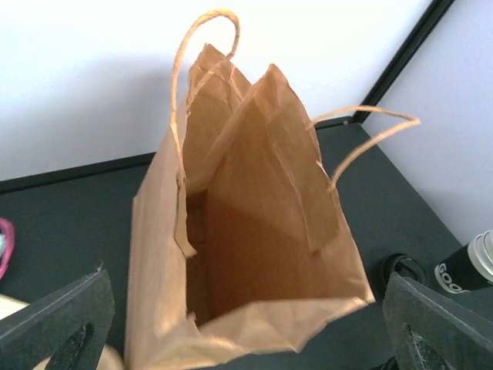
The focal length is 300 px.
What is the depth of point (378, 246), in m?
0.600
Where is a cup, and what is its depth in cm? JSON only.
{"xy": [466, 271], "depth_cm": 53.1}
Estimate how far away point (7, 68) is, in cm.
36.4
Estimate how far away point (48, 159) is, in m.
0.500
